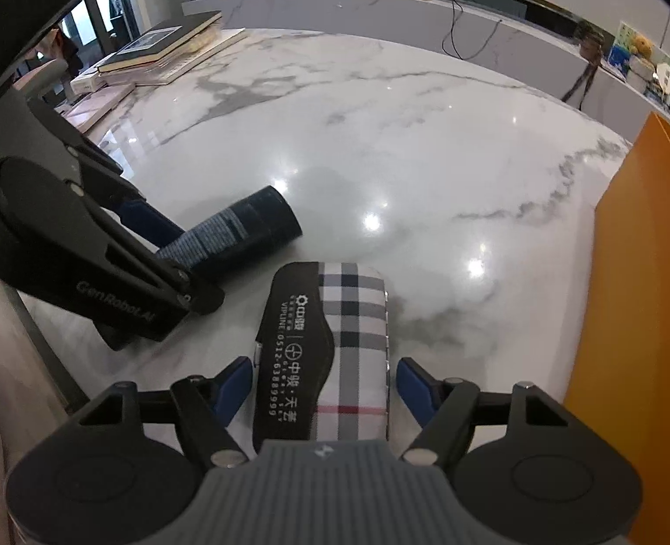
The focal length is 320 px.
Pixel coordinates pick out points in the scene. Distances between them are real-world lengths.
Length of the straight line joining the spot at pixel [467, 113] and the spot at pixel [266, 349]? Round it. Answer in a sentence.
In the real scene, the spot at pixel [467, 113] and the spot at pixel [266, 349] are separated by 31 cm, point to point.
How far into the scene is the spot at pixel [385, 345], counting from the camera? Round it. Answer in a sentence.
The spot at pixel [385, 345] lies at roughly 14 cm from the camera.
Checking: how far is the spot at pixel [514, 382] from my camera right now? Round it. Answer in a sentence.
Along the camera's viewing axis, the spot at pixel [514, 382] is 16 cm out.
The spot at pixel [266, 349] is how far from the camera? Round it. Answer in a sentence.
The spot at pixel [266, 349] lies at roughly 13 cm from the camera.
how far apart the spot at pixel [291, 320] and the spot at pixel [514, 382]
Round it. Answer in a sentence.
distance from the spot at pixel [291, 320] to the spot at pixel [514, 382] is roughly 13 cm
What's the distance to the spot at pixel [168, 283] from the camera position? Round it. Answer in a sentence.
The distance between the lens and the spot at pixel [168, 283] is 12 cm.
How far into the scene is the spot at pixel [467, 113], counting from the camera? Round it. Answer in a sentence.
Along the camera's viewing axis, the spot at pixel [467, 113] is 30 cm out.
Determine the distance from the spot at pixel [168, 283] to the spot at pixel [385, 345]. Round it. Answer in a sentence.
As the crow flies, the spot at pixel [168, 283] to the spot at pixel [385, 345] is 9 cm.
